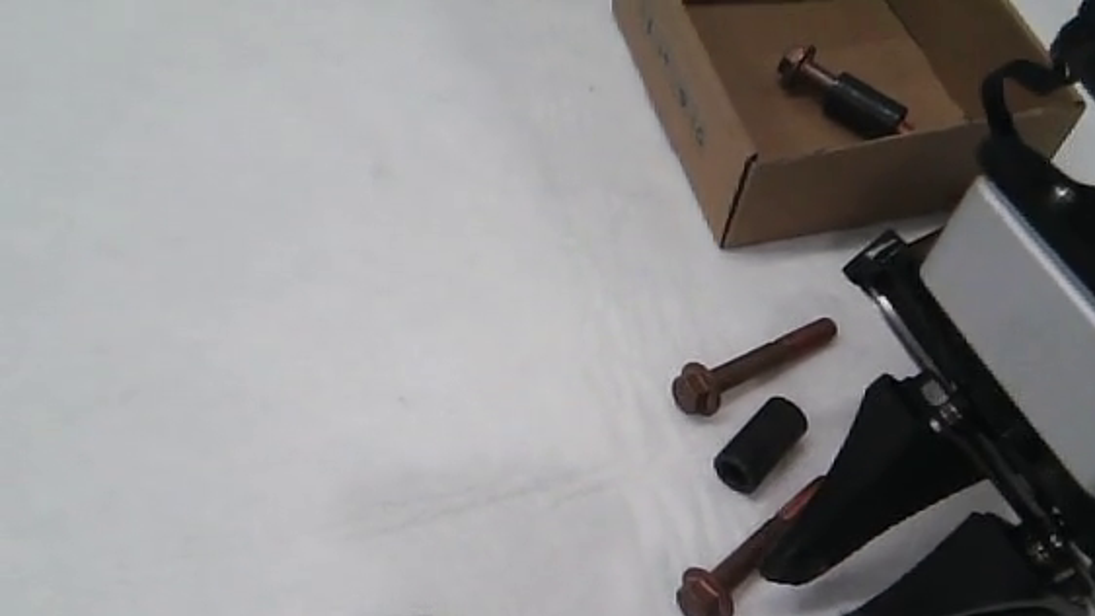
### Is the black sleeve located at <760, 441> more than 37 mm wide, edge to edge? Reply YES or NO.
NO

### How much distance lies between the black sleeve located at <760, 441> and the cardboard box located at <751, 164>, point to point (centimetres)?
Best guess: 10.5 cm.

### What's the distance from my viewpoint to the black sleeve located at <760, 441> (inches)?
Around 12.9 in.

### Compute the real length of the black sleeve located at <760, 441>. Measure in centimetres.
3.9 cm or so.

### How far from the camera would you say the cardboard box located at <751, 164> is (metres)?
I'd estimate 0.355 m.

